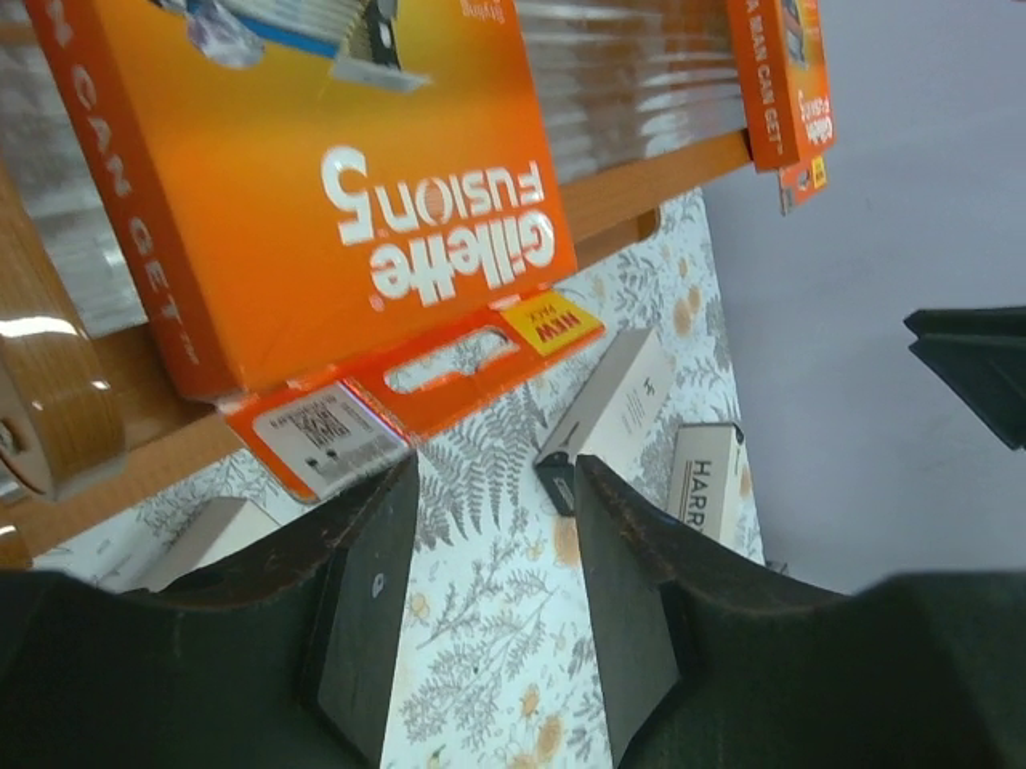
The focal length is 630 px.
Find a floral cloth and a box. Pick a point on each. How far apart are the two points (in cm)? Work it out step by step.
Floral cloth: pixel (497, 688), depth ~ 40.3 cm
Box: pixel (606, 423), depth ~ 45.4 cm
Gap in the image plane ~ 18.5 cm
Depth gap = 45.4 - 40.3 = 5.1 cm
Total distance = sqrt(gap in the image plane**2 + depth gap**2) = sqrt(18.5**2 + 5.1**2) = 19.2 cm
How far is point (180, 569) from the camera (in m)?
0.24
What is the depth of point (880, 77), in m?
0.61
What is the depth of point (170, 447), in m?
0.24
